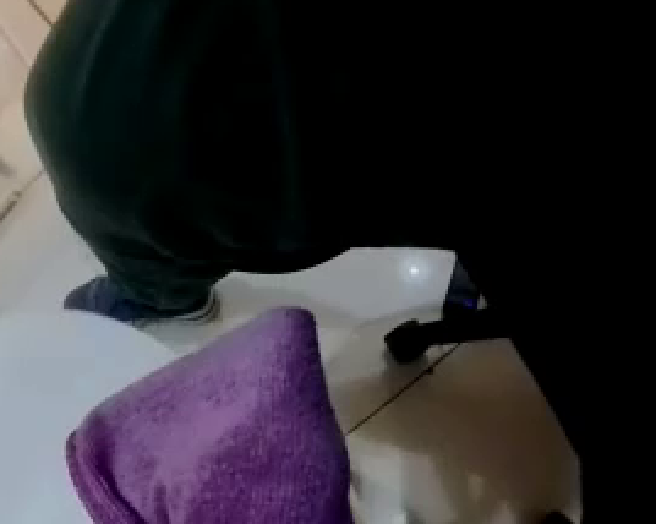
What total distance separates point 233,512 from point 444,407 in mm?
566

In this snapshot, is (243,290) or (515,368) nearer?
(515,368)

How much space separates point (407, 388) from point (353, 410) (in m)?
0.10

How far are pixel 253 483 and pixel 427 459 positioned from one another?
54.8 centimetres

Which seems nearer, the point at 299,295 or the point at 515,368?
the point at 515,368

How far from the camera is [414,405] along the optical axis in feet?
1.86

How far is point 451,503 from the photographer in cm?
48.1

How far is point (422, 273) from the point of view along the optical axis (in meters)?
0.68

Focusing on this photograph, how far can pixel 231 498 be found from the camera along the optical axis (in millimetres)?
68

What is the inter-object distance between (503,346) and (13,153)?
4.658 feet

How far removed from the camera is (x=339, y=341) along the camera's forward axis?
631 millimetres

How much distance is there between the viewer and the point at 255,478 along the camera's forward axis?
0.231 feet

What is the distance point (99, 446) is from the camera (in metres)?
0.09

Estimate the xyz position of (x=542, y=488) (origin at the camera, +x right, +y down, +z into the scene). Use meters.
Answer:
(0.357, 0.334, 0.478)

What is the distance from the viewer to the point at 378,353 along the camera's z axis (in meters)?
0.61

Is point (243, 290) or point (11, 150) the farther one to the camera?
point (11, 150)

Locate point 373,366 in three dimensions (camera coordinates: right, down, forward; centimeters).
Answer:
(7.9, 17.2, 60.3)

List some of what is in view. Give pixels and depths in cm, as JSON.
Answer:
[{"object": "cloth", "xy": [226, 461], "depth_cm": 7.3}]
